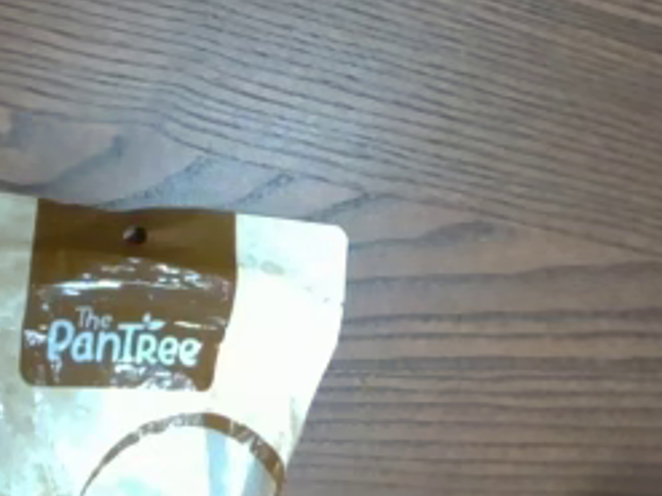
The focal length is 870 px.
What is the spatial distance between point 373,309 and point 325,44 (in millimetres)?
101

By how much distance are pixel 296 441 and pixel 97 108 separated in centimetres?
14.0

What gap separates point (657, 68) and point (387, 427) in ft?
0.597

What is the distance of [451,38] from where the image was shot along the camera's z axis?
340 millimetres

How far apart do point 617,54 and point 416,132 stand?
0.303 ft

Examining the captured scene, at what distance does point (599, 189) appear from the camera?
1.207 feet

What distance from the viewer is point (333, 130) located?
0.326 m

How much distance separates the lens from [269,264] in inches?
12.07

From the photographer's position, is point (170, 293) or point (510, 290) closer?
point (170, 293)

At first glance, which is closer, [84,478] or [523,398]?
[84,478]

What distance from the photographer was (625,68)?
36.8 cm

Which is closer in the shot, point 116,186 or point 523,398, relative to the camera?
point 116,186

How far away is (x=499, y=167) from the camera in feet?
1.154

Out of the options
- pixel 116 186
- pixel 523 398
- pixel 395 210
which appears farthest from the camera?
pixel 523 398

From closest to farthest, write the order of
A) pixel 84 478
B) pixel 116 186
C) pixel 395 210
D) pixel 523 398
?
pixel 84 478
pixel 116 186
pixel 395 210
pixel 523 398

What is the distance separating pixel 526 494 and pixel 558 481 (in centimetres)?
1.5

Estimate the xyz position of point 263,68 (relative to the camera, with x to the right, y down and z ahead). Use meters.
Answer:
(-0.025, -0.065, 0.315)

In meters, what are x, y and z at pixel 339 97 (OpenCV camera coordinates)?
(0.002, -0.055, 0.326)

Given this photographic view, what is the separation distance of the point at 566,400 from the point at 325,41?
17.5cm

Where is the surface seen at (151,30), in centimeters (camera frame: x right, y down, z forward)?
(-6.3, -7.6, 30.0)

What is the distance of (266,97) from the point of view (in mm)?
316

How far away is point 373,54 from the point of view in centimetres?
33.0

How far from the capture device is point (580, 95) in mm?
362
